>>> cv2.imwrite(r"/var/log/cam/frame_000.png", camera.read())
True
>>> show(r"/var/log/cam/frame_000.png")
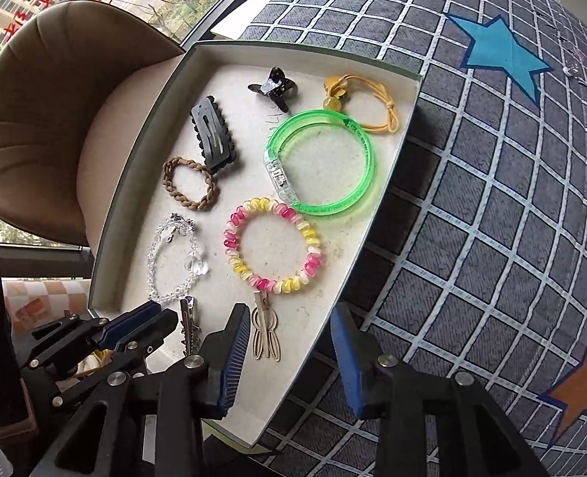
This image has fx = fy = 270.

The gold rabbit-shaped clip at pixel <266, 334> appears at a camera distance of 0.185 m.
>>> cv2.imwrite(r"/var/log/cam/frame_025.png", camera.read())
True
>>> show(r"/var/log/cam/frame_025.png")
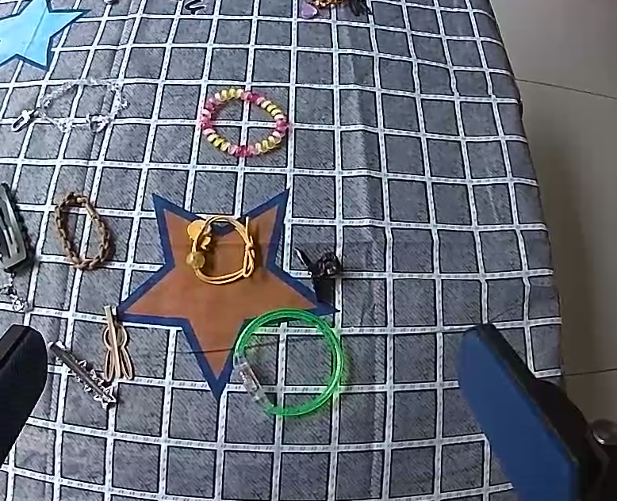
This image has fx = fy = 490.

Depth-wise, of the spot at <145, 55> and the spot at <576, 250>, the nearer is the spot at <145, 55>.
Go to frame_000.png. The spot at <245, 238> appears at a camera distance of 0.196 m.
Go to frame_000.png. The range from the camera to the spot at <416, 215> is 0.168 m.
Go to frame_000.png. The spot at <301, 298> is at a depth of 0.182 m.
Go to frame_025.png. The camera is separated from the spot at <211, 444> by 0.321 m.
